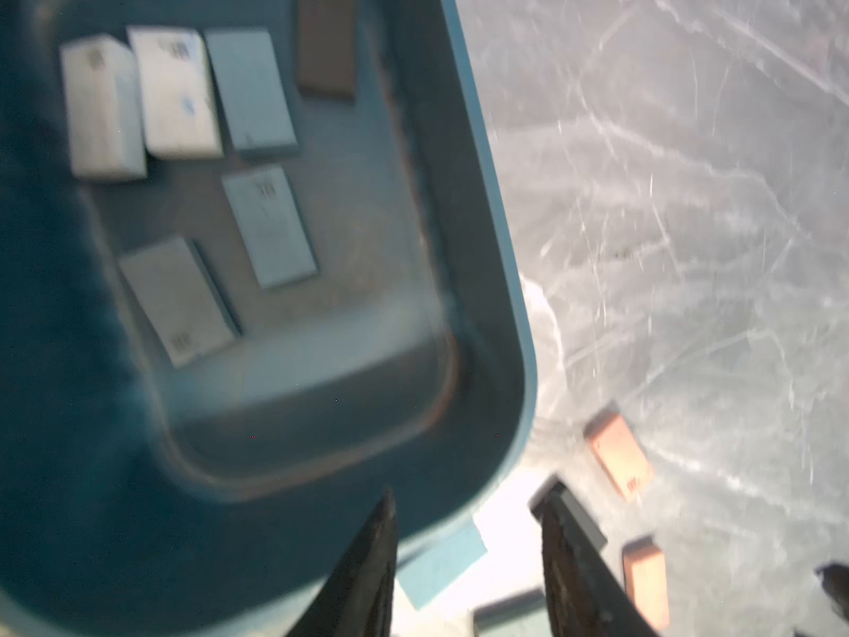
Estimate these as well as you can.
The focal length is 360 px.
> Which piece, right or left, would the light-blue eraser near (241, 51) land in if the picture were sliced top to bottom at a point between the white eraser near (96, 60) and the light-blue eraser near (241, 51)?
right
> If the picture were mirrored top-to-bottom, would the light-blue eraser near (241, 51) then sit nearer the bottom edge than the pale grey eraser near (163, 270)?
yes
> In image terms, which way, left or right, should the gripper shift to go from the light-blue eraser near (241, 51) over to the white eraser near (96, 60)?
left
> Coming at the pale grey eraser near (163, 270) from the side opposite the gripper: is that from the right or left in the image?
left
